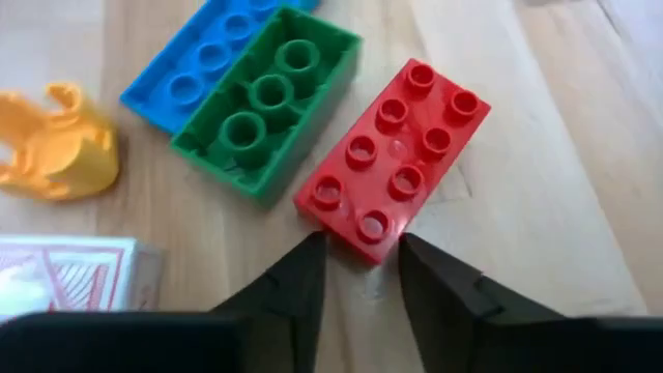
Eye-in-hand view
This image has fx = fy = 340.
<question>Tell me whether the long blue block located at (164, 94) needs to go down or up in the image to reach the pink-white card.</question>
<answer>Down.</answer>
<question>Determine whether the pink-white card lies to the left or right of the gripper fingers in image coordinates.</question>
<answer>Left.</answer>
<question>is the long blue block located at (164, 94) on the right of the claw? (Y/N)</question>
<answer>N.</answer>
<question>Sideways direction to move the gripper toward the green block located at (250, 134)?</question>
<answer>Left.</answer>
<question>On the screen, which way vertically is the long blue block located at (164, 94) from the red studded plastic block located at (367, 190)? Up or down?</question>
<answer>Up.</answer>
<question>In the image, is the red studded plastic block located at (367, 190) down or up with respect to the green block located at (250, 134)?</question>
<answer>Down.</answer>
